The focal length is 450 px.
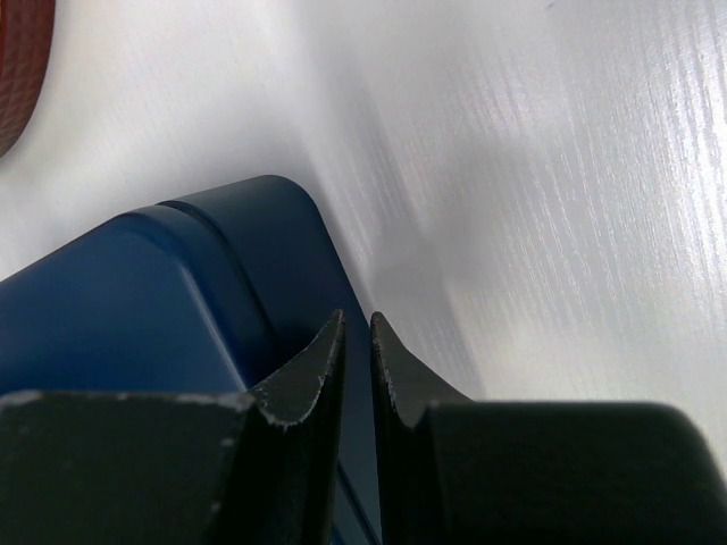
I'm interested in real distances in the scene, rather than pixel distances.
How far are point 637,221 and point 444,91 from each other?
0.229 ft

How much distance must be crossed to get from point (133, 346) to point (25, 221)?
0.173 metres

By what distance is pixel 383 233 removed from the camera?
0.163m

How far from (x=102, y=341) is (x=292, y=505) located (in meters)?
0.103

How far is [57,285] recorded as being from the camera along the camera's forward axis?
134 mm

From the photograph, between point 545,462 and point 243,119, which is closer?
point 545,462

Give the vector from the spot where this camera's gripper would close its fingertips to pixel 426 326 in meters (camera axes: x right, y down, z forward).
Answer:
(0.026, 0.003, 0.019)

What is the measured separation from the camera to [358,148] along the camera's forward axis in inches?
6.12

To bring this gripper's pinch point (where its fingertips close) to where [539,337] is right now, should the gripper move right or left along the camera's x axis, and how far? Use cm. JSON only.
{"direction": "right", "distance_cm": 6.3}

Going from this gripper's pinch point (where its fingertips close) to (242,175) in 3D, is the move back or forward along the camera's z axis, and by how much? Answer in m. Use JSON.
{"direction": "forward", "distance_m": 0.028}

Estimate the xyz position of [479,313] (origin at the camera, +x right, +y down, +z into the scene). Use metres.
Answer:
(0.041, 0.015, 0.159)

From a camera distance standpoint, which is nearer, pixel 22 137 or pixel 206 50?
pixel 206 50

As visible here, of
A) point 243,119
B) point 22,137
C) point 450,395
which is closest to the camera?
point 450,395

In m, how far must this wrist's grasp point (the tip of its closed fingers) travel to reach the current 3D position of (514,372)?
0.061

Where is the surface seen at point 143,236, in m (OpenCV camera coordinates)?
(-0.058, -0.009, 0.116)

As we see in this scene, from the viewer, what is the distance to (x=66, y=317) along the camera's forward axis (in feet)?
0.448

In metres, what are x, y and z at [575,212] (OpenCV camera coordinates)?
(0.064, -0.018, 0.135)

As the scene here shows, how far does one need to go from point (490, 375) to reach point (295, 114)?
11.9cm

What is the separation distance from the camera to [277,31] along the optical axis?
0.152 metres

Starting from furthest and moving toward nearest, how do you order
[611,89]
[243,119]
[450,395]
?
1. [243,119]
2. [611,89]
3. [450,395]

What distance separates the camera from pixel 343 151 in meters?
0.158

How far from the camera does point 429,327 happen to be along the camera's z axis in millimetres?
168

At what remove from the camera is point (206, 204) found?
132 mm

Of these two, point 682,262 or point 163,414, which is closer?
point 163,414

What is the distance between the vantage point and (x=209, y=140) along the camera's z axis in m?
0.178

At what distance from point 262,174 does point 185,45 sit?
5.6cm

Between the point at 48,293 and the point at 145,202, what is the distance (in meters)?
0.077
